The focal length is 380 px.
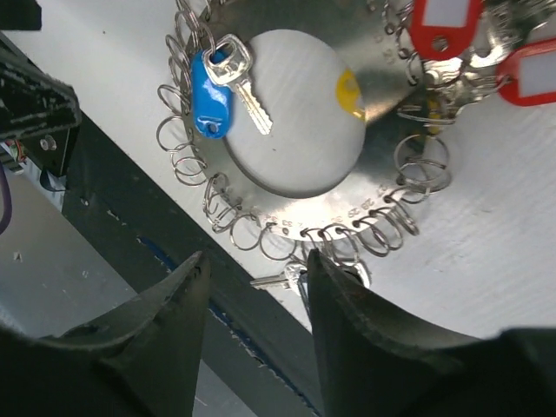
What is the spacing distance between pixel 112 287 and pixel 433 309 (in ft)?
0.968

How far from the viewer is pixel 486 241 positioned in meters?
0.173

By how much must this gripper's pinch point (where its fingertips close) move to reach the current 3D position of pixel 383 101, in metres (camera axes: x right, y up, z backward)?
(0.054, 0.066, -0.016)

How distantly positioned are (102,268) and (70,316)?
14.1 cm

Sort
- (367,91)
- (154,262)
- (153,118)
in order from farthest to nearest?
(154,262)
(153,118)
(367,91)

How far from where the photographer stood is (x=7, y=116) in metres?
0.107

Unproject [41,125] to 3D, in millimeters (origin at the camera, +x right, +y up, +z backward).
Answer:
(-75, 26, -115)

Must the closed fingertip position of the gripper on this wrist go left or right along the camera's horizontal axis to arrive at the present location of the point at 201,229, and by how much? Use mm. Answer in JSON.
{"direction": "left", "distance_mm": 46}

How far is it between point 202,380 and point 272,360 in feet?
0.343

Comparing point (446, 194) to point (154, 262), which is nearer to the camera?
point (446, 194)

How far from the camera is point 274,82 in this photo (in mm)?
191

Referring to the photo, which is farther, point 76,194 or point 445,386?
point 76,194

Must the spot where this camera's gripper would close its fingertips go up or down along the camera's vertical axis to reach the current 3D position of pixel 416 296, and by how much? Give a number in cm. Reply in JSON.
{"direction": "down", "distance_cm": 2.8}

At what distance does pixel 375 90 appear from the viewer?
0.165 m

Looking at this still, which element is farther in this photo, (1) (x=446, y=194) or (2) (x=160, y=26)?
(2) (x=160, y=26)

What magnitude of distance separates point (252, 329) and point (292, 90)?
0.179 meters

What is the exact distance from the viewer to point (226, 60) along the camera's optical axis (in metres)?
0.188

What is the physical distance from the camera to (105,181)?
0.976 feet

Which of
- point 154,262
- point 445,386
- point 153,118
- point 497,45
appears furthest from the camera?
point 154,262

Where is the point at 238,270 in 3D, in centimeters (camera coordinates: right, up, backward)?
(-2.8, -4.4, -26.3)

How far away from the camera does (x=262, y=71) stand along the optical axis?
0.191m

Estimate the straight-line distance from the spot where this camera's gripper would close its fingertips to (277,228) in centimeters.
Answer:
7.7

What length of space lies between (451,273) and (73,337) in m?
0.173

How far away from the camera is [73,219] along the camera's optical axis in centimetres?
34.5

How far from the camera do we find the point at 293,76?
185 millimetres

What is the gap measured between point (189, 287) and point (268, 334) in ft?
0.621

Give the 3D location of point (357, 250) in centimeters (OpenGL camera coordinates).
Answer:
(4.3, -2.3, -20.8)
